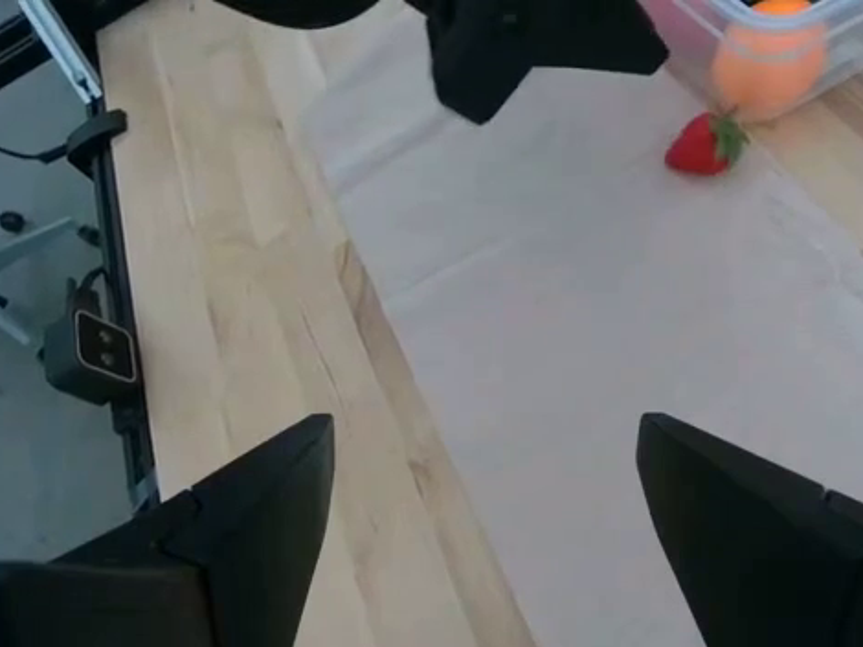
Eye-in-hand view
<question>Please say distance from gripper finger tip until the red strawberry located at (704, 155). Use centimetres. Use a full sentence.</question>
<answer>The gap from the gripper tips to the red strawberry located at (704, 155) is around 28.2cm.</answer>
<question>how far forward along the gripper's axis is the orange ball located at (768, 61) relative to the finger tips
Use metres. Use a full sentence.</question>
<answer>In the pointing direction, the distance still to close between the jaws and the orange ball located at (768, 61) is 0.236m.</answer>
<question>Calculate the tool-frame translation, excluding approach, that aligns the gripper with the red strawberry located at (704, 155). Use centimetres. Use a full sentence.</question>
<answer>The in-plane displacement from the gripper axis to the red strawberry located at (704, 155) amounts to 13.5cm right and 3.4cm up.</answer>
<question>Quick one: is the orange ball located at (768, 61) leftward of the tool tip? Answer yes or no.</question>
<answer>no</answer>
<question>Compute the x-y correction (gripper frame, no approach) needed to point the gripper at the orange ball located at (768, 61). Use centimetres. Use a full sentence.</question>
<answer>The alignment correction needed for the orange ball located at (768, 61) in the end effector's frame is 15.7cm right and 8.1cm up.</answer>
